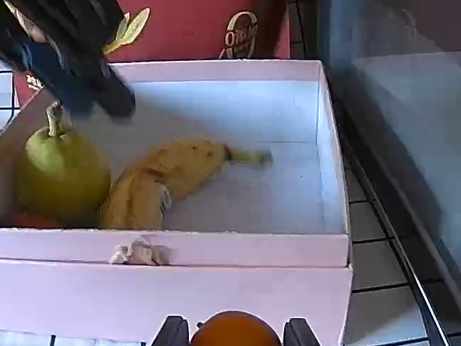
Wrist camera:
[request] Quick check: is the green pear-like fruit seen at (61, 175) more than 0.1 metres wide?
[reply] no
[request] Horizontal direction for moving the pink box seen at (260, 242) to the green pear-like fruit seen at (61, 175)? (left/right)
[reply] left
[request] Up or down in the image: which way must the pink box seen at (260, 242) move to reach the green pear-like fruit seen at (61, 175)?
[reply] up
